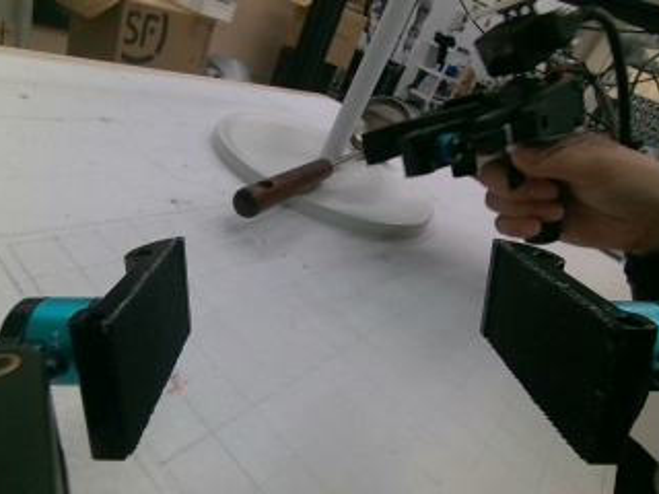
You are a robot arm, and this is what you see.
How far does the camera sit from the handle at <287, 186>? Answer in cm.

30.9 cm

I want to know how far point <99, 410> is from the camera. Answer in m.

0.061 m

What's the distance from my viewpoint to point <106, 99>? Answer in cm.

39.4 cm

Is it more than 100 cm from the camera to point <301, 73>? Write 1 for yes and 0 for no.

1

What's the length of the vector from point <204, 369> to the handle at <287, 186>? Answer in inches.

6.4 in

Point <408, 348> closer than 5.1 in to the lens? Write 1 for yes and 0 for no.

0

